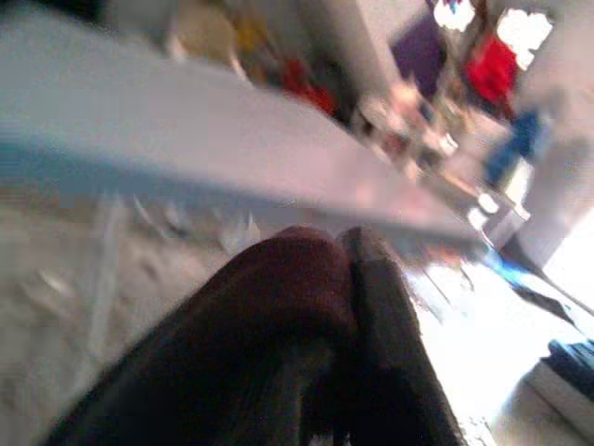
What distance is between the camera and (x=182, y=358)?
0.220 ft

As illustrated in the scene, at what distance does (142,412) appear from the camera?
0.066 metres

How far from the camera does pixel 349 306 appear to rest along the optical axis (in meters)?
0.066

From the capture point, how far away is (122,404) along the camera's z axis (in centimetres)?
6.6

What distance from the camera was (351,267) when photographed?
7.3 cm

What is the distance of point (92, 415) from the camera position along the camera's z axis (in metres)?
0.067

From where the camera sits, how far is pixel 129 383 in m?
0.067
